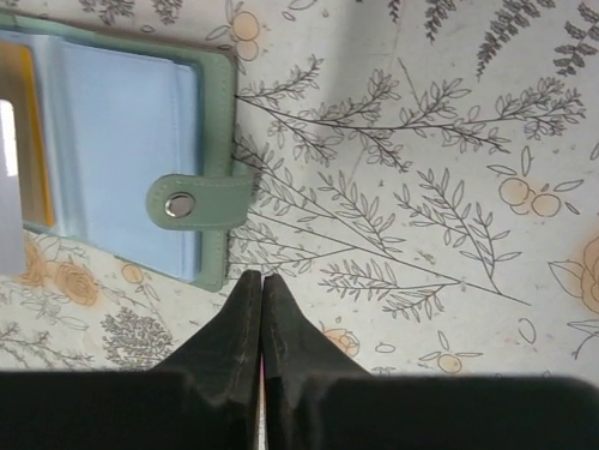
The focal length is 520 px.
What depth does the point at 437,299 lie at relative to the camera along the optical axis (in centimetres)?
20.0

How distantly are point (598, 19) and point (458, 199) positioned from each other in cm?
6.5

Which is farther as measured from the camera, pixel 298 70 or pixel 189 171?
pixel 189 171

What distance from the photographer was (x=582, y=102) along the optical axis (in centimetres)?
15.4

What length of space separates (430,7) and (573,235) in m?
0.09

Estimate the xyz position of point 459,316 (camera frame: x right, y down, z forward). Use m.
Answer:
(0.060, 0.034, 0.200)

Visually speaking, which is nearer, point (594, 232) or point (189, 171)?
point (594, 232)

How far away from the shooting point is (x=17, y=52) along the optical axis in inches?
8.09

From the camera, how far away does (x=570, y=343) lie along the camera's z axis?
0.19 m

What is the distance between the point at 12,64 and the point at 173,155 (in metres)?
0.08

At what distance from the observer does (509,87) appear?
0.522ft

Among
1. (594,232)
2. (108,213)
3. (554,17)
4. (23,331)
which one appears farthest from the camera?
(23,331)

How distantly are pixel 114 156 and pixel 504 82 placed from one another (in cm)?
14.9

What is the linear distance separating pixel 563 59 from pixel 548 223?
0.170 feet

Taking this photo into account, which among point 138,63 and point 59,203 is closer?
point 138,63

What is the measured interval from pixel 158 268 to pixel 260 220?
0.06 meters

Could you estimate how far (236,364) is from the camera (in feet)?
0.27

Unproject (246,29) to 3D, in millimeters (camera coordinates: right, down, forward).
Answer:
(-19, -68, 178)

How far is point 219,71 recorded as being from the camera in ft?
0.60

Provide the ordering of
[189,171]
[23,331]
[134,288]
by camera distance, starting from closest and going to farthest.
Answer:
[189,171] < [134,288] < [23,331]

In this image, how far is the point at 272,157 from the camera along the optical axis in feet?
0.65

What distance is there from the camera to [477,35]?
15.6 cm

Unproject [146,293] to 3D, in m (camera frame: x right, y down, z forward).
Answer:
(-0.077, 0.034, 0.256)
